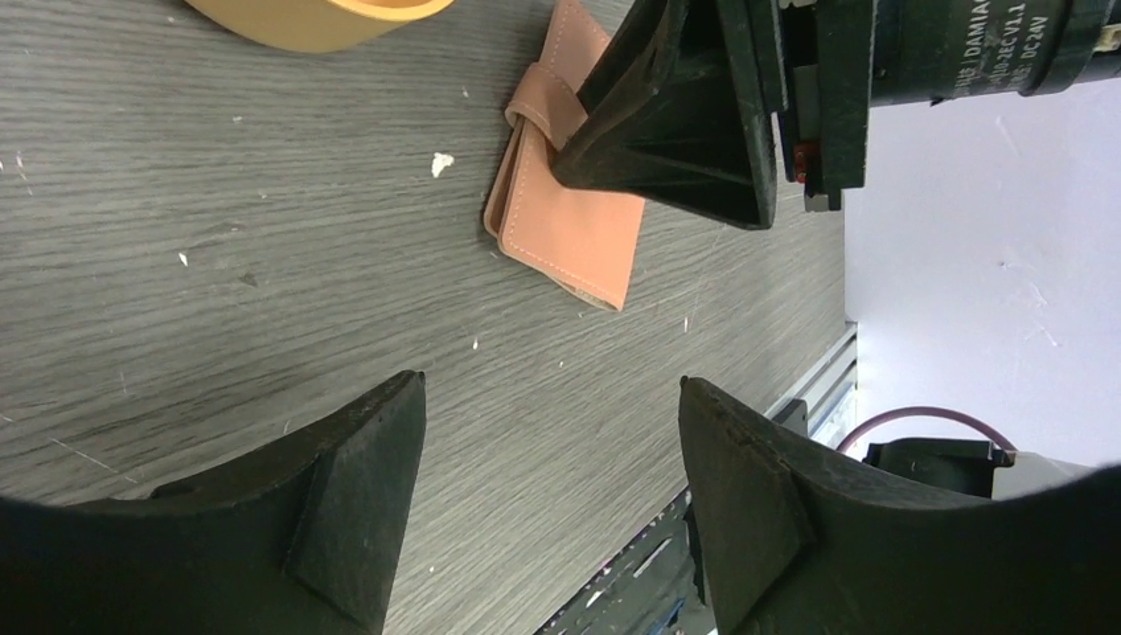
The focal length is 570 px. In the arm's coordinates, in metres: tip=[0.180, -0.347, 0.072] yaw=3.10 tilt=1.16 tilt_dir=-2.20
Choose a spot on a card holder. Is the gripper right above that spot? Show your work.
Card holder: at (569, 226)
Spot straight below the gripper: (413, 375)
Gap right in the picture ≈ 0.058 m
Gap up in the picture ≈ 0.053 m
Picture right, in the arm's axes = (cos(yaw), sin(yaw)) = (cos(3.10), sin(3.10)) = (-0.999, 0.042)
Picture up, in the arm's axes = (-sin(yaw), cos(yaw)) = (-0.042, -0.999)
Move = gap right × picture right + gap up × picture up = 0.058 × (-0.999, 0.042) + 0.053 × (-0.042, -0.999) = (-0.060, -0.051) m
Goal = tip + move = (0.180, -0.347) + (-0.060, -0.051) = (0.120, -0.398) m
Length of the move = √((-0.060)² + (-0.051)²) = 0.079 m
Lined up (within 0.02 m)? 0.079 ≥ 0.02, so no
